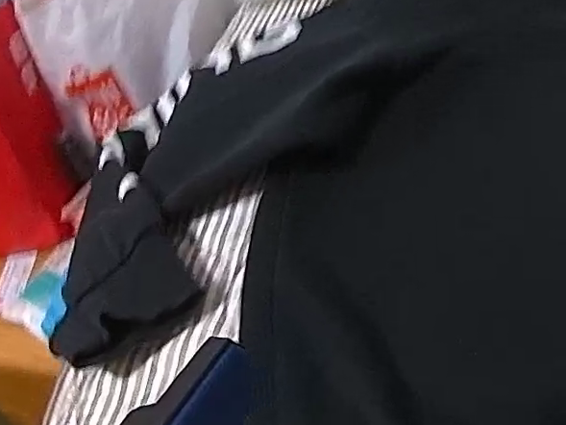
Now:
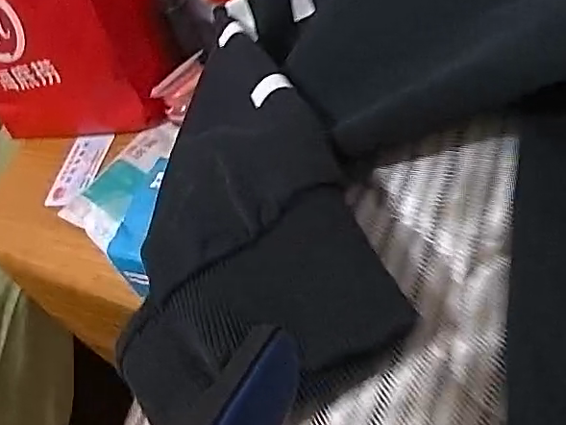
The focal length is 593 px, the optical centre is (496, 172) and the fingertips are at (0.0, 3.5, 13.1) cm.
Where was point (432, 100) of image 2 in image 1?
[215, 174]
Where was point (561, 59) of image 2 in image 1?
[283, 140]
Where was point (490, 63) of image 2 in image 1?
[248, 149]
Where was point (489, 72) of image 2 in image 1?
[247, 153]
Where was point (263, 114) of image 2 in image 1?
[125, 201]
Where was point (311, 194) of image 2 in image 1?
[147, 235]
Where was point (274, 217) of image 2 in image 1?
[130, 251]
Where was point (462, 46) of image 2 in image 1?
[235, 143]
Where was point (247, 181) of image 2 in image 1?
[116, 235]
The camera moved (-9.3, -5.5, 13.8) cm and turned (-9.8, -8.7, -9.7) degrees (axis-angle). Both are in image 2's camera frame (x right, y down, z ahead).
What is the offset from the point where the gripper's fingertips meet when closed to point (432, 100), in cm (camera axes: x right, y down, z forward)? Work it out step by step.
Same point in image 1: (215, 174)
Lens distortion: too large to triangulate
Depth by eye ≈ 21.9 cm
Right of the camera = (x − centre x) × depth / focal length = (432 − 496) × 21.9 / 593 = -2.4 cm
Down from the camera = (y − centre y) × depth / focal length = (100 − 172) × 21.9 / 593 = -2.7 cm
Offset = (right, down, depth) − fingertips = (-2.4, -2.7, 21.9) − (0.0, 3.5, 13.1) = (-2.4, -6.2, 8.8) cm
If I closed now, would that point be between the fingertips? no
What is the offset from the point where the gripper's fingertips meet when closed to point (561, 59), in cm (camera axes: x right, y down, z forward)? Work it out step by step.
Same point in image 1: (283, 140)
Lens distortion: too large to triangulate
Depth by eye ≈ 21.7 cm
Right of the camera = (x − centre x) × depth / focal length = (561 − 496) × 21.7 / 593 = 2.4 cm
Down from the camera = (y − centre y) × depth / focal length = (59 − 172) × 21.7 / 593 = -4.1 cm
Offset = (right, down, depth) − fingertips = (2.4, -4.1, 21.7) − (0.0, 3.5, 13.1) = (2.4, -7.6, 8.6) cm
If I closed now, would that point be between the fingertips? no
